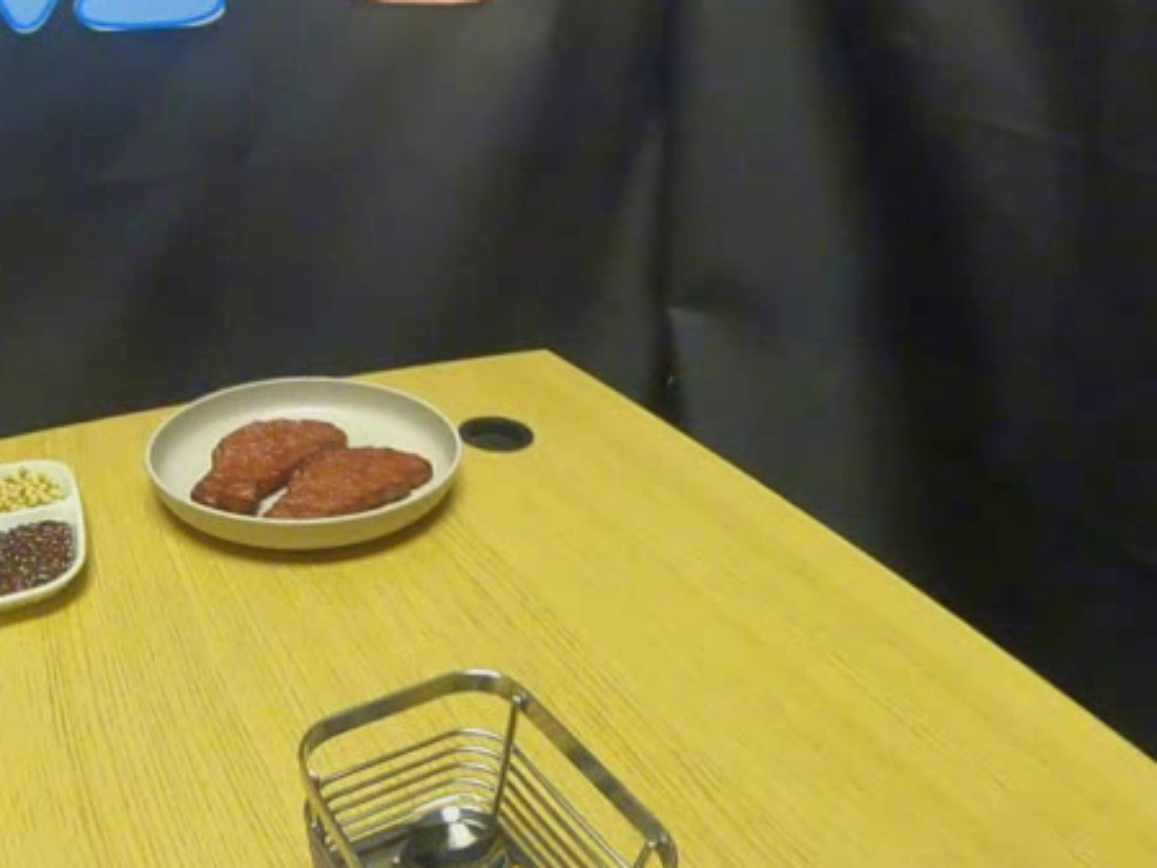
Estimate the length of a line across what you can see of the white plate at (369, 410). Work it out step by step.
Physical size ≈ 20.0 cm
Opposite edges: (148, 463), (462, 463)
Size in pixels = 462 - 148 = 314 px
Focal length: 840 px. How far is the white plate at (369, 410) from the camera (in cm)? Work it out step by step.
Depth = focal length · physical size / size in pixels = 840 · 20.0 / 314 = 53.5 cm
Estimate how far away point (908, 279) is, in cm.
75.5
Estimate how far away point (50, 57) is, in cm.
52.4
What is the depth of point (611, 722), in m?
0.34
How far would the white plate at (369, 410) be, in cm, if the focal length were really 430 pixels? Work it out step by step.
Depth = focal length · physical size / size in pixels = 430 · 20.0 / 314 = 27.4 cm
